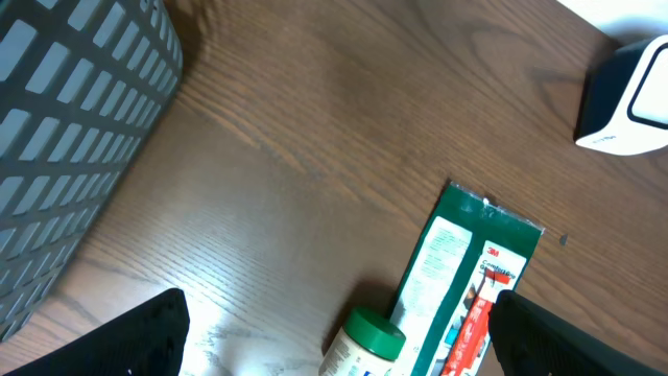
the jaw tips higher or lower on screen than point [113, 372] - higher
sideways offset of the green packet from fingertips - right: 17.3cm
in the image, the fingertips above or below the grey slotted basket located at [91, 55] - below
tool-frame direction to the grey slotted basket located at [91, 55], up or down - up
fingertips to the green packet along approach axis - 27.1cm
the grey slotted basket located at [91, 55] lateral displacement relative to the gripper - left: 13.6cm
